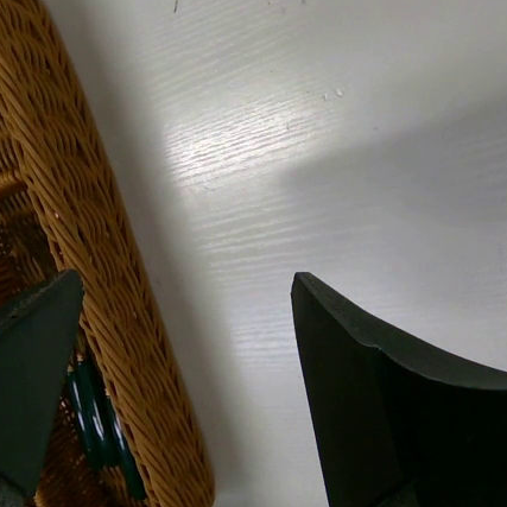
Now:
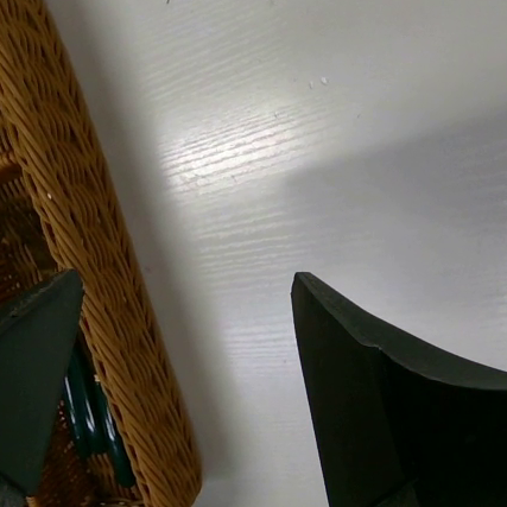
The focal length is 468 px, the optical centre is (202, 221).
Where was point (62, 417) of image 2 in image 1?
[73, 429]
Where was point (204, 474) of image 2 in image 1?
[217, 488]
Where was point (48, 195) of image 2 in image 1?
[55, 214]
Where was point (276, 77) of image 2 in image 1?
[288, 89]
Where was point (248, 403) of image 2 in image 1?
[261, 417]
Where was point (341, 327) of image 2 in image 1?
on the gripper
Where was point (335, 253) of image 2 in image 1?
[350, 269]
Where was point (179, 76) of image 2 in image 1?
[188, 87]
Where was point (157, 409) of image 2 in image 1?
[169, 424]
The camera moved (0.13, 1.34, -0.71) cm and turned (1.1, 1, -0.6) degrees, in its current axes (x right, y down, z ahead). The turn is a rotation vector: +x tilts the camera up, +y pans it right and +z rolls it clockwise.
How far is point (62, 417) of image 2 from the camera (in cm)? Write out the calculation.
In image 1: (73, 429)
Lens distortion: small
Corrected for the turn = (73, 429) rotated by (-1.1, -1, 0.6) degrees = (61, 440)
Disparity in y = 440 - 417 = 23 px
Pixels from centre = 440 - 221 = 219 px
Depth = (focal length × move down - pixels from centre × move ahead) / disparity = (468 × 1.34 - 219 × (-0.71)) / 23 = (627.12 - (-155.49)) / 23 = 782.61 / 23 = 34.0 cm
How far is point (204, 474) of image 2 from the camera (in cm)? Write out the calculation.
In image 1: (217, 488)
Lens distortion: small
Corrected for the turn = (217, 488) rotated by (-1.1, -1, 0.6) degrees = (206, 500)
Disparity in y = 500 - 474 = 26 px
Pixels from centre = 500 - 221 = 279 px
Depth = (focal length × move down - pixels from centre × move ahead) / disparity = (468 × 1.34 - 279 × (-0.71)) / 26 = (627.12 - (-198.09)) / 26 = 825.21 / 26 = 31.7 cm
